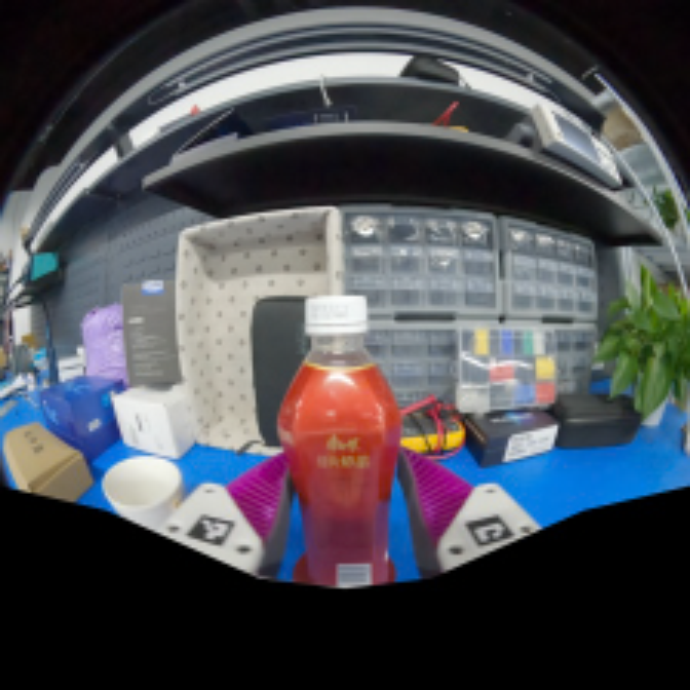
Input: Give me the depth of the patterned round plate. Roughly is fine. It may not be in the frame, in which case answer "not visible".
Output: not visible
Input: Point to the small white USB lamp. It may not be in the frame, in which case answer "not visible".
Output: not visible
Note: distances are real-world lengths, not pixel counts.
Input: Now find how far the spot at <294, 177> is from the spot at <475, 423>. Roughly is fine.
Output: roughly 49 cm
Input: Locate a white bowl and estimate the distance from the camera (cm). It may not be in the frame, in which case answer "not visible".
Output: <143, 485>, 18 cm
Input: What is the depth value of the spot at <124, 306>? Roughly is fine.
Output: It's about 37 cm away.
Input: Can you tell how far the red bottle is from the camera? Roughly is fine. It may not be in the frame, in which case answer "not visible".
Output: The red bottle sits about 10 cm away.
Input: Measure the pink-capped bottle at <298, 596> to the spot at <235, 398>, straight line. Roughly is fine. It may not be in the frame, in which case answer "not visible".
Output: not visible
